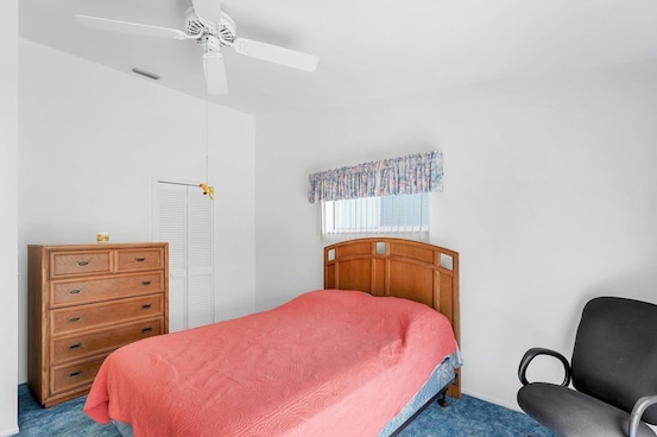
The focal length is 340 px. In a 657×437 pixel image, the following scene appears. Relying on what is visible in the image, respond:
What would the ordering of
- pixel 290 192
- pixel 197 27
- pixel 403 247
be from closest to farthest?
pixel 197 27 → pixel 403 247 → pixel 290 192

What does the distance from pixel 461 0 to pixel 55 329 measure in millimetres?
3617

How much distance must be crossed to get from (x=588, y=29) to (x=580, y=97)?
0.55 meters

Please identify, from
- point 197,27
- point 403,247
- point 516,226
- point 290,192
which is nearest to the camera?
point 197,27

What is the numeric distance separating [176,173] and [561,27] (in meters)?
3.68

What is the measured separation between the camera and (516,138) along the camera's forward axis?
8.90ft

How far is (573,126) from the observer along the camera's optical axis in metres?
2.47

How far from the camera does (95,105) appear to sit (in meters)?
3.31

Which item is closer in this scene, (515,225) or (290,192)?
(515,225)

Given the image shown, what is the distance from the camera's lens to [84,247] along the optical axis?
2800 millimetres

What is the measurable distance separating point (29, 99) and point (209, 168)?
165cm

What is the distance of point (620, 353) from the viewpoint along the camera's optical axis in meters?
1.91

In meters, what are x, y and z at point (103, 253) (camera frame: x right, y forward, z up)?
(-1.87, 2.91, -0.30)

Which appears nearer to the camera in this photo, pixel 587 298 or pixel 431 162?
pixel 587 298

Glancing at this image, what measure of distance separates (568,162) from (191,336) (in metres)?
3.07

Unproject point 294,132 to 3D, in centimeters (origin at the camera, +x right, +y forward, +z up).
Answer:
(-42, 427, 106)

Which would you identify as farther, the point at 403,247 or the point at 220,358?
the point at 403,247

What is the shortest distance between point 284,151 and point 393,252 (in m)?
2.02

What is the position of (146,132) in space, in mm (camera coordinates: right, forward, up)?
(-1883, 3651, 890)

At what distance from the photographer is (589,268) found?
2.35 meters

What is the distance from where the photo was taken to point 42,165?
3020 millimetres

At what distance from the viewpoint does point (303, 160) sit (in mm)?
4161

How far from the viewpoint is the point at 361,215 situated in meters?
3.62
